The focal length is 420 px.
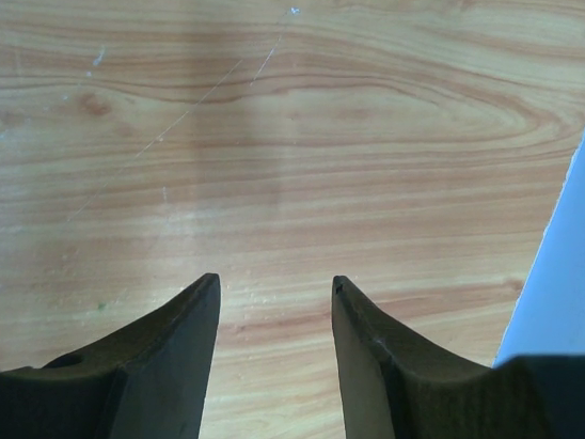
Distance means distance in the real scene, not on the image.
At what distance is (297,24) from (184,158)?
7.0 centimetres

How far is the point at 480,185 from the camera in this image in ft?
0.772

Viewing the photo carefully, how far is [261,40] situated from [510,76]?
0.433 ft

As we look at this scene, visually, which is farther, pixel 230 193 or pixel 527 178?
pixel 527 178

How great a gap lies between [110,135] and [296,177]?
80mm

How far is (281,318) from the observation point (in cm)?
22.6

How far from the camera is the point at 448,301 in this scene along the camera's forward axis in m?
0.269

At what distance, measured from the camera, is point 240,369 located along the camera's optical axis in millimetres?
232

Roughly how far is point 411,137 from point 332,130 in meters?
0.043

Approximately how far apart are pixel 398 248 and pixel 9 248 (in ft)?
0.611

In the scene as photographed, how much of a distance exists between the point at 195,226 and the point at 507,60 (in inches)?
6.76

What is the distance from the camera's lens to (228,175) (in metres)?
0.181

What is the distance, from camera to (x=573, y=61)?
22.0 cm

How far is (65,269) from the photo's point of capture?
17.4cm

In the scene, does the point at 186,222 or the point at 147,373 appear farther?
the point at 186,222

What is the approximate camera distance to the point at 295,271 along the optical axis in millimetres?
216

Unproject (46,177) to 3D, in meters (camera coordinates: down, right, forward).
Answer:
(-0.016, -0.093, 0.157)

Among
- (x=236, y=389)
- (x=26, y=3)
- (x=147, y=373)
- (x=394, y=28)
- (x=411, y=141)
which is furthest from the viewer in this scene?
(x=236, y=389)

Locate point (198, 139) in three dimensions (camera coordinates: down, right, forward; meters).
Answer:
(-0.033, -0.039, 0.170)

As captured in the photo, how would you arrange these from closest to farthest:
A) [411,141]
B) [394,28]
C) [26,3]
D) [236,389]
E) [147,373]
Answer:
[147,373]
[26,3]
[394,28]
[411,141]
[236,389]

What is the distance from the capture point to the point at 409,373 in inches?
2.42

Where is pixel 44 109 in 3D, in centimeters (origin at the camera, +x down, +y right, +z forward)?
(-3.9, -8.8, 14.7)
